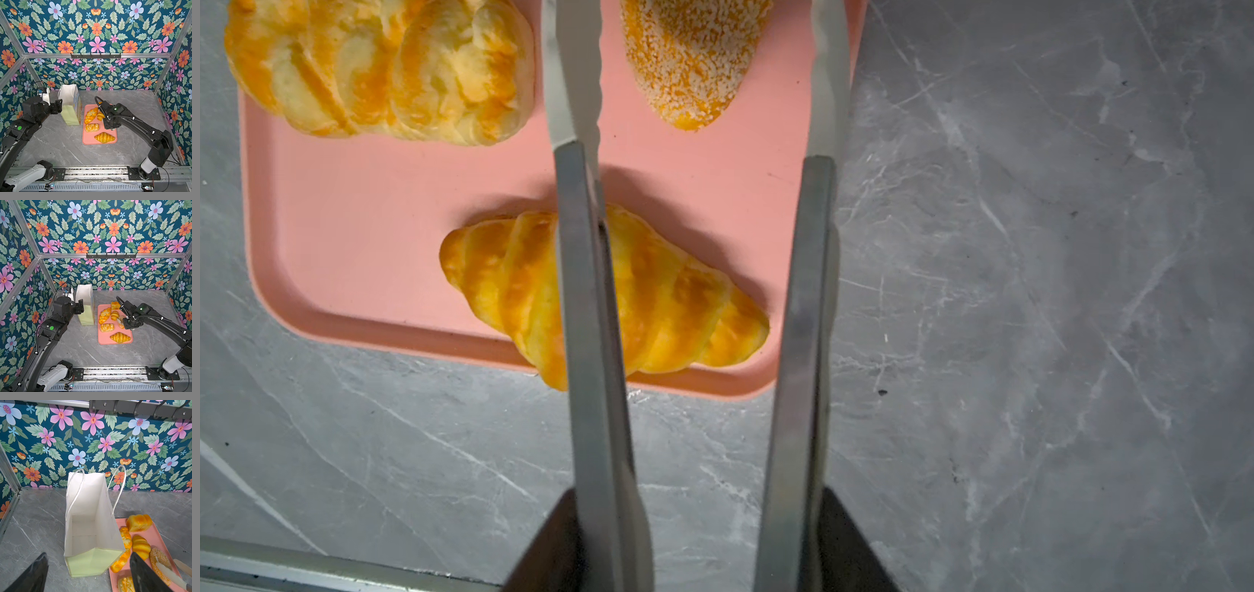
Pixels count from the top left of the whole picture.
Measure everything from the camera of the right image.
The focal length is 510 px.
- The gripper must shift which way to line up with the pink tray @ [373, 238], left or right? Answer in a sentence.
- With the gripper as reference, the pink tray @ [373, 238] sits to the left.
- What's the along-axis gap between the gripper tips and the pink tray @ [373, 238]? Answer in a sentence.
- The forward offset of the pink tray @ [373, 238] from the gripper's fingertips along the gripper's axis is 161 mm.
